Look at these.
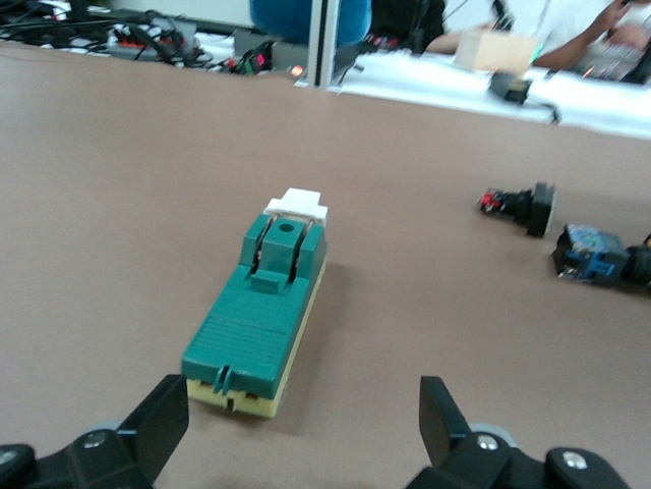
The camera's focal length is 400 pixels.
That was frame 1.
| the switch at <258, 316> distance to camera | 19 cm. |
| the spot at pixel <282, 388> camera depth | 18 cm. |
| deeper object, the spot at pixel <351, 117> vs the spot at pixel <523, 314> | The spot at pixel <351, 117>. |
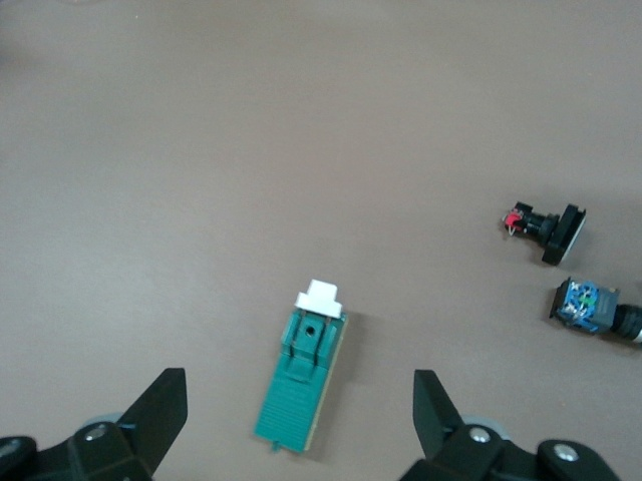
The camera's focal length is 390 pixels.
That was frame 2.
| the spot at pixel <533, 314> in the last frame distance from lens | 36 cm. |
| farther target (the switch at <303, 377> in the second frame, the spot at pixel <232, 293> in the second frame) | The spot at pixel <232, 293> in the second frame. |
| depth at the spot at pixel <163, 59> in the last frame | 56 cm. |
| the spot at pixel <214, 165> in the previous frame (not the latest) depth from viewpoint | 40 cm. |
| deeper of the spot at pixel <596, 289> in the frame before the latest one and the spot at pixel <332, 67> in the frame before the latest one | The spot at pixel <332, 67> in the frame before the latest one. |
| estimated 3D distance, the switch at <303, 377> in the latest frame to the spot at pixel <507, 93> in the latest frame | 40 cm. |
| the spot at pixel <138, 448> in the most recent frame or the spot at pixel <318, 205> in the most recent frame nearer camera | The spot at pixel <138, 448> in the most recent frame. |
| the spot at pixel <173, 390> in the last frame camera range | 14 cm. |
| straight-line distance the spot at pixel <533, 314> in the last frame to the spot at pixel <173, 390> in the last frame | 33 cm. |
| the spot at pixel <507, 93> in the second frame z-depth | 47 cm. |
